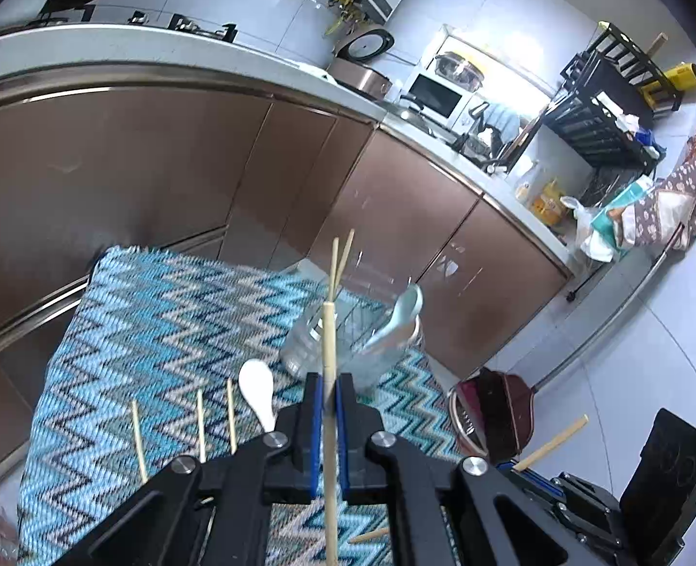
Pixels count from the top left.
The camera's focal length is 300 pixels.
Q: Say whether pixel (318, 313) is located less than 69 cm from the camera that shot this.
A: yes
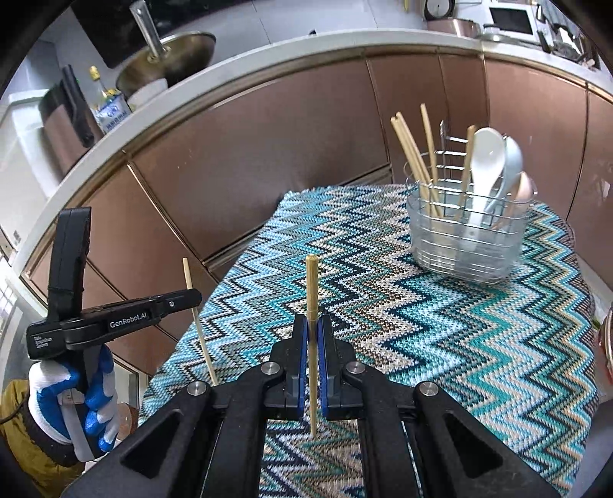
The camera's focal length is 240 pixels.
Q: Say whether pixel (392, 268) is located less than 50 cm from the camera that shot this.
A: yes
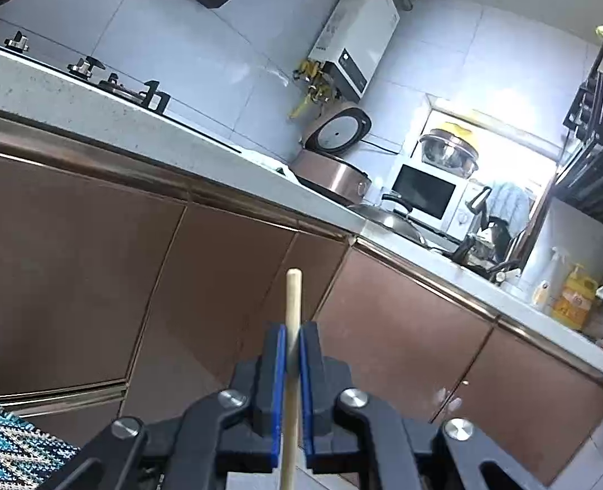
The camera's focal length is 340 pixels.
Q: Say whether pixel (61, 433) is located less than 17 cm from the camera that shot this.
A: no
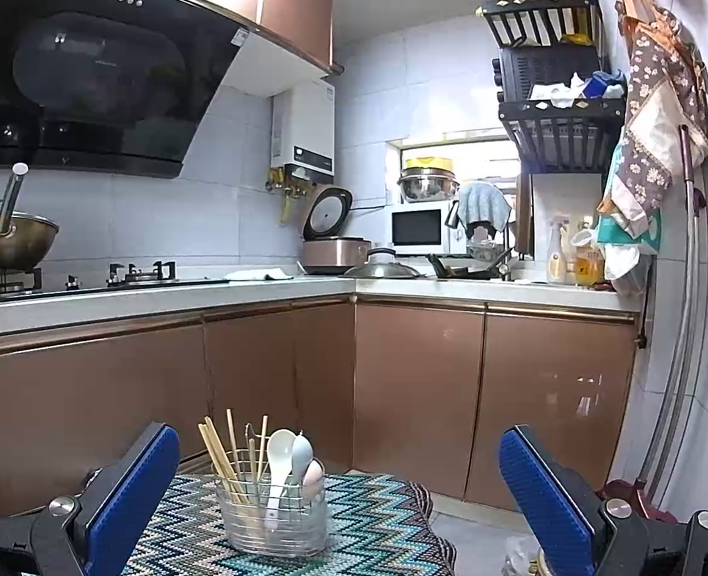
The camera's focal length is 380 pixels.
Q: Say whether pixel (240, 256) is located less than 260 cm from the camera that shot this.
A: yes
